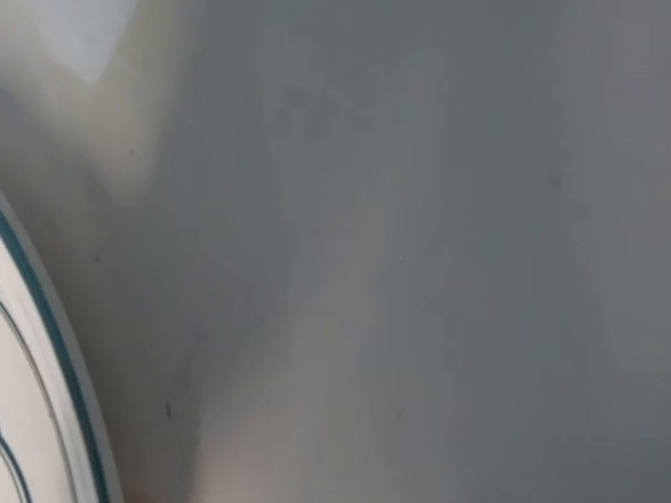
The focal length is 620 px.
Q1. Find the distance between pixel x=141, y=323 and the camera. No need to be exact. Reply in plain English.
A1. In this image, the depth of pixel x=141, y=323 is roughly 0.11 m.

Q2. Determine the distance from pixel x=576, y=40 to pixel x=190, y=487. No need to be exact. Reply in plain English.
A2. The segment joining pixel x=576, y=40 and pixel x=190, y=487 has a length of 0.08 m.

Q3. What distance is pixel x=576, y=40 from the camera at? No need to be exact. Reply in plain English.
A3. The distance between the lens and pixel x=576, y=40 is 0.08 m.

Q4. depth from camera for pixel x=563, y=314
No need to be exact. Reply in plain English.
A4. The depth of pixel x=563, y=314 is 0.08 m.

